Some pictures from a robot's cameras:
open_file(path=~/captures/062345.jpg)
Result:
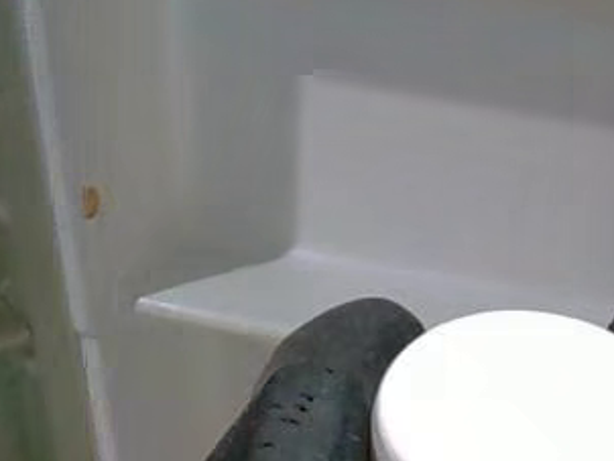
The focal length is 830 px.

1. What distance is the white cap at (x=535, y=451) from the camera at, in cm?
6.2 cm.
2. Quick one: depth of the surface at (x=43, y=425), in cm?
68.5 cm.
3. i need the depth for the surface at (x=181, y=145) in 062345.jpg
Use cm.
42.2 cm.
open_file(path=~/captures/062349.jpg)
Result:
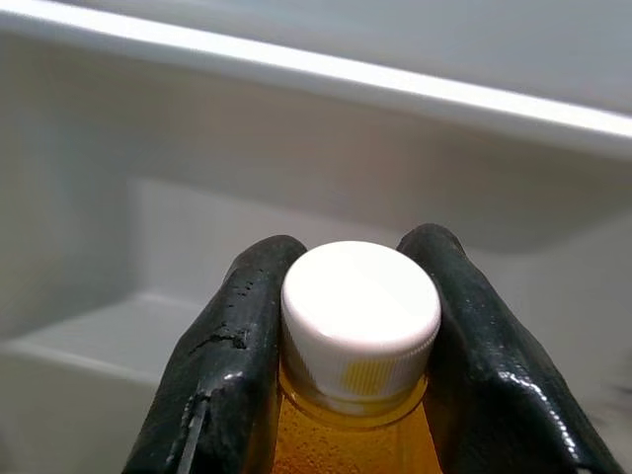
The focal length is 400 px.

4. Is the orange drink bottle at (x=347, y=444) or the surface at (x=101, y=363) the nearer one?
The orange drink bottle at (x=347, y=444).
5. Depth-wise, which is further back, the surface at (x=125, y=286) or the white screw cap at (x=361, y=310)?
The surface at (x=125, y=286).
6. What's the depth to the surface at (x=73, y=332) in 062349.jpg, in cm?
25.3 cm.
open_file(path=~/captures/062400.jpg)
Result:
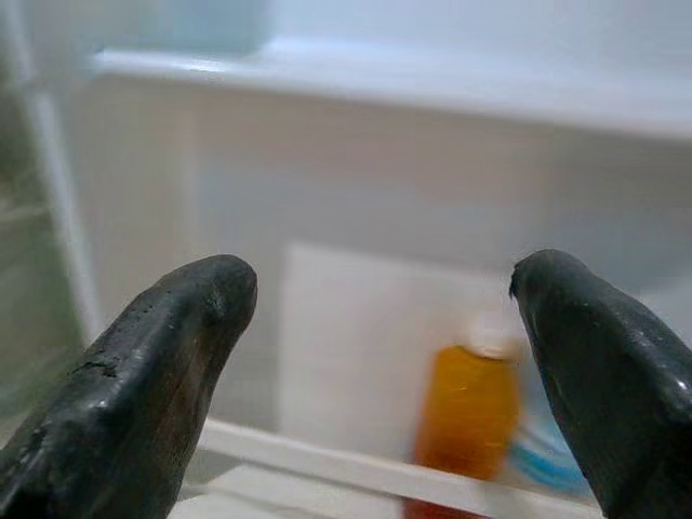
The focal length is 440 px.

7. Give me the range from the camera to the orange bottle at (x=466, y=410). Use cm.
24.1 cm.
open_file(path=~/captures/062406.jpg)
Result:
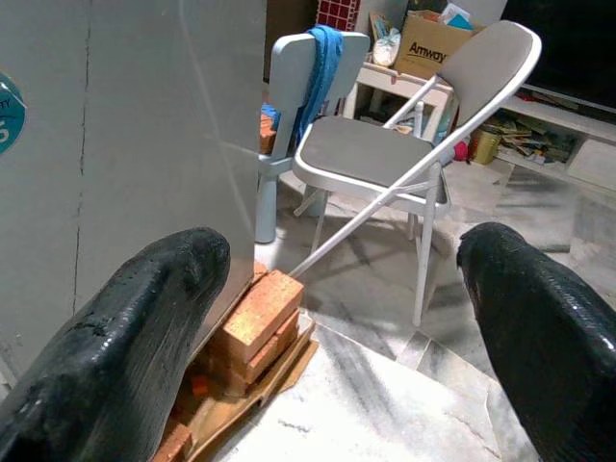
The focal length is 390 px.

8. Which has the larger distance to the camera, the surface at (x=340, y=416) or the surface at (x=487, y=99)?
The surface at (x=340, y=416).
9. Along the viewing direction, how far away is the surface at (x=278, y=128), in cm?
108.2 cm.
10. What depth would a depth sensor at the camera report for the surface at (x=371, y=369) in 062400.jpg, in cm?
29.4 cm.
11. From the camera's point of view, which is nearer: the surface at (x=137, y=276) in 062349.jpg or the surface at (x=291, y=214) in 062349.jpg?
The surface at (x=291, y=214) in 062349.jpg.
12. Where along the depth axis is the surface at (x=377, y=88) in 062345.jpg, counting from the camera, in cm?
38.3 cm.
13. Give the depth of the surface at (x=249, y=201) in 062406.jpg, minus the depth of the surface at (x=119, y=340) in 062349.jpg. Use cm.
46.8 cm.
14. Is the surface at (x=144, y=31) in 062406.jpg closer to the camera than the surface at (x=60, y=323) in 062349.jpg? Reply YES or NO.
NO.
